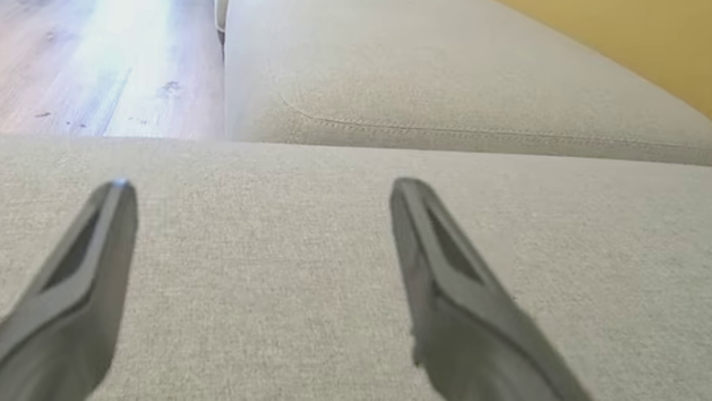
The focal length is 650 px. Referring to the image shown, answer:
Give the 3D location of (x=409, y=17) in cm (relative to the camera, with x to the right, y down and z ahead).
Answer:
(8.0, -27.8, 98.1)

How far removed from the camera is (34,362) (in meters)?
0.07

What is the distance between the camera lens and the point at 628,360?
0.992ft

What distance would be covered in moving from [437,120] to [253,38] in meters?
0.40

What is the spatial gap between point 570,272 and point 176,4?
2434mm

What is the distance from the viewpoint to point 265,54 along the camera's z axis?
0.85 m

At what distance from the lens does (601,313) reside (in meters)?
0.33

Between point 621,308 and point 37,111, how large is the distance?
53.50 inches

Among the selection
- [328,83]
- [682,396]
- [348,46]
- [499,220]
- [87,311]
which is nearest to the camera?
[87,311]

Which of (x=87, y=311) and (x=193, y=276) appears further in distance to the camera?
(x=193, y=276)

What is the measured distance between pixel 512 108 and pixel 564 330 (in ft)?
1.48

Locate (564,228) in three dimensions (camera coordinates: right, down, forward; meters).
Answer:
(0.120, 0.016, 0.401)

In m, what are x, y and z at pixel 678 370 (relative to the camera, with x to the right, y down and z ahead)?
(0.137, 0.072, 0.304)

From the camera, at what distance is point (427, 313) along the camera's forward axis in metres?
0.09

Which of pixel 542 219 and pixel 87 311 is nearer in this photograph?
pixel 87 311

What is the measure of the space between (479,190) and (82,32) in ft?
6.19

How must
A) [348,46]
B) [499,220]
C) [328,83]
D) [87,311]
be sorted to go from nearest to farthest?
[87,311], [499,220], [328,83], [348,46]

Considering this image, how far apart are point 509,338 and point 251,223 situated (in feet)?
0.93

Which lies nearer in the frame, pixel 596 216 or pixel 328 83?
pixel 596 216

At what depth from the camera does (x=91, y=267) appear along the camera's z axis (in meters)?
0.08

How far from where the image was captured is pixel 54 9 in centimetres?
216.0

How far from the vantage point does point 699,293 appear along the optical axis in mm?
361

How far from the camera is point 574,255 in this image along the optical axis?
0.38m
